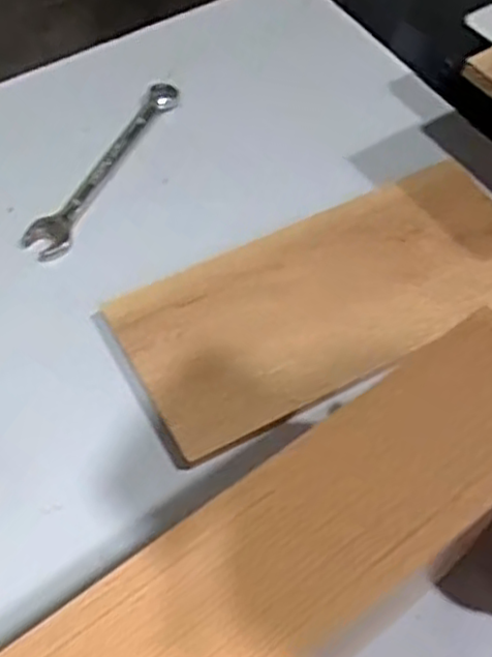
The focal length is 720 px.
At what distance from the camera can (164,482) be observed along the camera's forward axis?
0.429 metres

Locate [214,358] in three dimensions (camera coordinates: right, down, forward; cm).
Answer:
(-2.0, 1.9, 46.3)

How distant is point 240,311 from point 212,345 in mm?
31

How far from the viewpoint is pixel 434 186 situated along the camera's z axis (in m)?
0.560

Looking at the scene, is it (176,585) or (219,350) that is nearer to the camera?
(176,585)

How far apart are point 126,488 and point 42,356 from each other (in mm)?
112

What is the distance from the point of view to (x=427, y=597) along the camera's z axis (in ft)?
1.290

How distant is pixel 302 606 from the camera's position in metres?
0.271

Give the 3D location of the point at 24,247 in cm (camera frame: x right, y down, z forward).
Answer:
(-16.3, -5.9, 53.4)

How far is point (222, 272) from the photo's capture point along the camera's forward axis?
0.502m

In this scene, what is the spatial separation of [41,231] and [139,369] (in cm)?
14.5

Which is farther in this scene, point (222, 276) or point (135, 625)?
point (222, 276)

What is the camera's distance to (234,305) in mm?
483

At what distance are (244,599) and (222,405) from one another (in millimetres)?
188

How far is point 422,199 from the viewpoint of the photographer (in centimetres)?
55.5

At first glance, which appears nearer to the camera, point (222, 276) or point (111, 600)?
point (111, 600)

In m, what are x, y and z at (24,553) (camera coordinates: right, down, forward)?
(-0.130, 0.132, 0.413)

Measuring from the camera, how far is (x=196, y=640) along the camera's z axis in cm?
26.0

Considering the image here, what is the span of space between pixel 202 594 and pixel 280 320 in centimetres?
24.0

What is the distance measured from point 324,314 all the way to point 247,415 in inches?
3.60

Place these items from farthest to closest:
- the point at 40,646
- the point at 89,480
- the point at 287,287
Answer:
the point at 287,287 > the point at 89,480 > the point at 40,646

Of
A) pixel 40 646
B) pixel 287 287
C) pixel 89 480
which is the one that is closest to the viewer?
pixel 40 646

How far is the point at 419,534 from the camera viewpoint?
28.8cm
